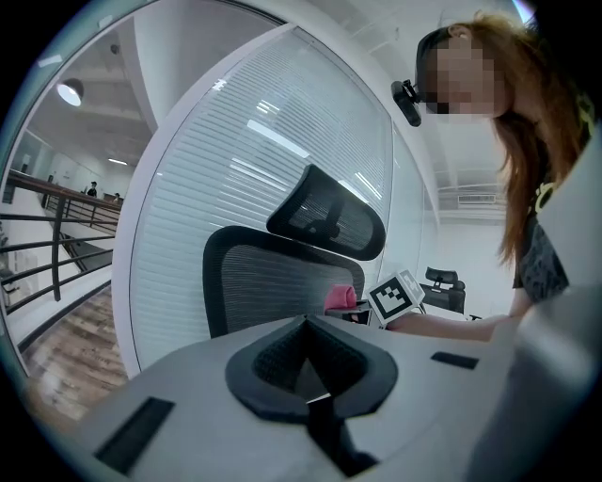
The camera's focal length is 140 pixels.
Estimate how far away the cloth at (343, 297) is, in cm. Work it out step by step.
Physical size: about 7.1 cm
Endpoints: (325, 297), (356, 297)
Size in pixels = 356 - 325 = 31 px
Distance from the camera = focal length * physical size / size in pixels = 140 * 7.1 / 31 = 32.1 cm
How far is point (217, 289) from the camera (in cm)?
23.9
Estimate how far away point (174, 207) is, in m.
0.262
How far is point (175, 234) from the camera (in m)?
0.267
